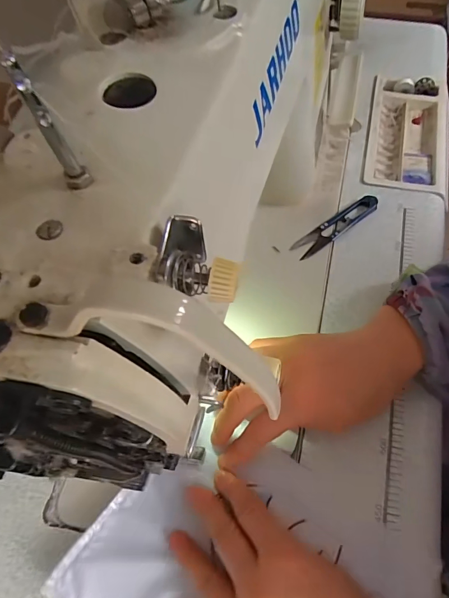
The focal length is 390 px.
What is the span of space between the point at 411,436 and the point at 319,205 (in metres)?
0.251

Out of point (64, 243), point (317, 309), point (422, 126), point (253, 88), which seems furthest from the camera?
point (422, 126)

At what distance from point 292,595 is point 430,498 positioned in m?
0.132

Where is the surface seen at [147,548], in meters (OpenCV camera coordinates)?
(-0.050, 0.181, 0.276)

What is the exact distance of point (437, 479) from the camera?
26.0 cm

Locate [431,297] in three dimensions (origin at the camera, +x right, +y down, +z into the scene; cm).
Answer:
(16.0, 0.0, 27.2)

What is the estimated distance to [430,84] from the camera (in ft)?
1.565

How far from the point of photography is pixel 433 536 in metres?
0.239

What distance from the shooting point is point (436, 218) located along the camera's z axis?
38.4cm

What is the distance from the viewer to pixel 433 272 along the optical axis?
12.46 inches

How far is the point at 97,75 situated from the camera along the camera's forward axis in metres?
0.187

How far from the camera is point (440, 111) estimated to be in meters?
0.466

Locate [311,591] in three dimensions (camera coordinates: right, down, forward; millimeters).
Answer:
(50, 164, 193)

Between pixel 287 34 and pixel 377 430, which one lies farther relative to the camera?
pixel 377 430

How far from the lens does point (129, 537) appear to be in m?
0.279

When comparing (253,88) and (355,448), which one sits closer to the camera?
(253,88)

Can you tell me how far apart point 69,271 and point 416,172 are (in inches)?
16.46

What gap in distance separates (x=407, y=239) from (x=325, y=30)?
0.198 m

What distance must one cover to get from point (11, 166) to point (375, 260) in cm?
30.6

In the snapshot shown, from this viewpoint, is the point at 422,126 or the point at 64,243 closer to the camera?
the point at 64,243

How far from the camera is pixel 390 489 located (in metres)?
0.265

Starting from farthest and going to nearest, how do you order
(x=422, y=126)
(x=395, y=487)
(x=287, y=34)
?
(x=422, y=126)
(x=395, y=487)
(x=287, y=34)
